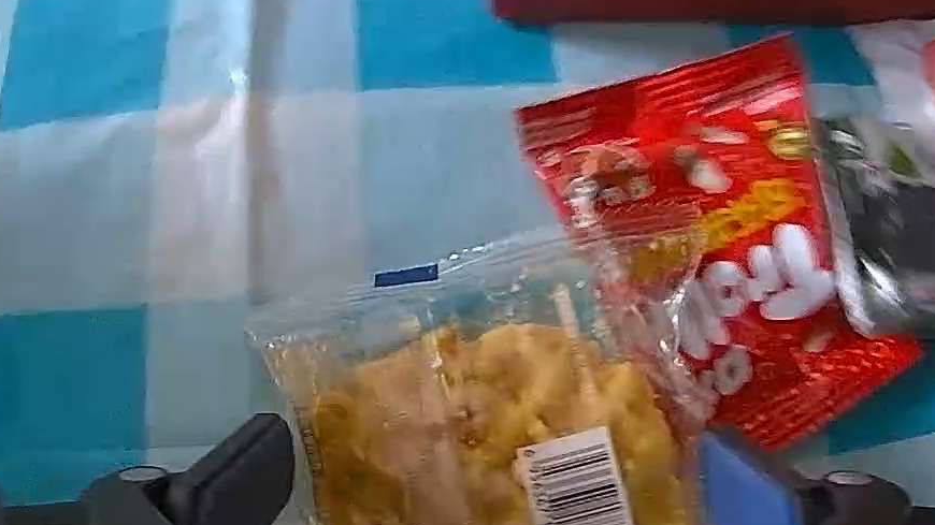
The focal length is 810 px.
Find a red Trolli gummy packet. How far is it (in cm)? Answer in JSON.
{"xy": [714, 134], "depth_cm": 19.9}
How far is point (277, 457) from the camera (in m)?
0.127
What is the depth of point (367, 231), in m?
0.199
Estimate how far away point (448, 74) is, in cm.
21.9
